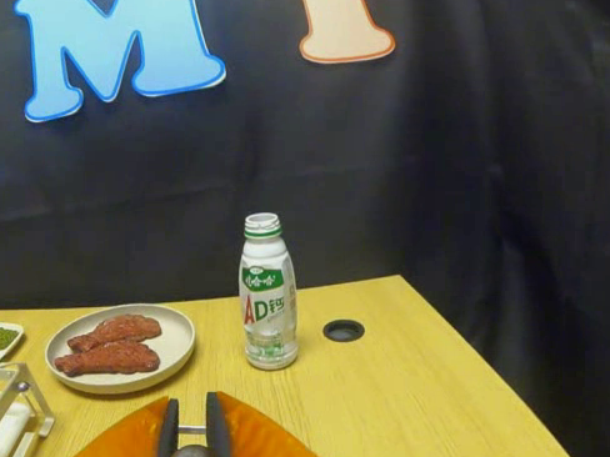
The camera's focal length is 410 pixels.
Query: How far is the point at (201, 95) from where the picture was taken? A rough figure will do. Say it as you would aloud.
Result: five hundred seventy-eight millimetres
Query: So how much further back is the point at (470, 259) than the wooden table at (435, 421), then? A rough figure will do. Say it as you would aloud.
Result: four hundred four millimetres
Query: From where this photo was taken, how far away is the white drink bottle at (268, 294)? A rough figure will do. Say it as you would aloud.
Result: four hundred two millimetres
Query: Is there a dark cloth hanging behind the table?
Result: Yes, a dark cloth hangs behind the table.
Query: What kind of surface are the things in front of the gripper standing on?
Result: They are on a light yellowish table with a wood-grain look.
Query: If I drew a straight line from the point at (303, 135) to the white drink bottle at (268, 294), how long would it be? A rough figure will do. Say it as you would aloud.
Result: three hundred twenty-six millimetres
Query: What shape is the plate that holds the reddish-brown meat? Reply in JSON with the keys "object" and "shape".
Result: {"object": "plate", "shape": "round"}
